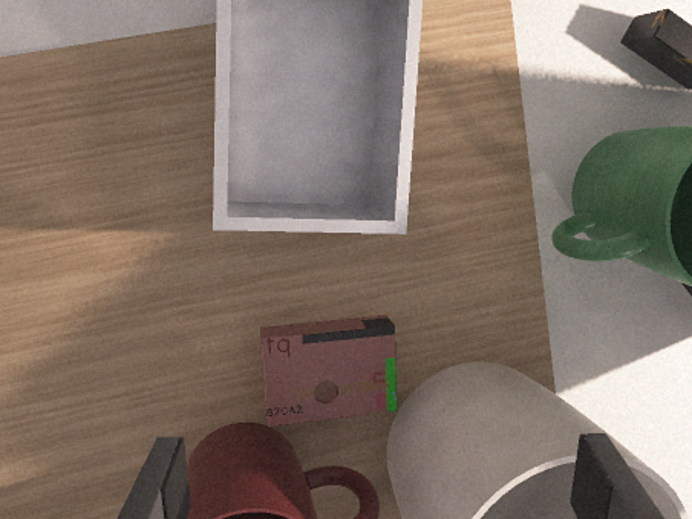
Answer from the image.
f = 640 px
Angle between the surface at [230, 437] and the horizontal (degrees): 85
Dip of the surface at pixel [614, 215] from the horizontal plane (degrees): 87
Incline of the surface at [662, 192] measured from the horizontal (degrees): 90
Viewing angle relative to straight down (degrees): 17
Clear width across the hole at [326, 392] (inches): 0.5
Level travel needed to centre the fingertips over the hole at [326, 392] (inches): 2.1
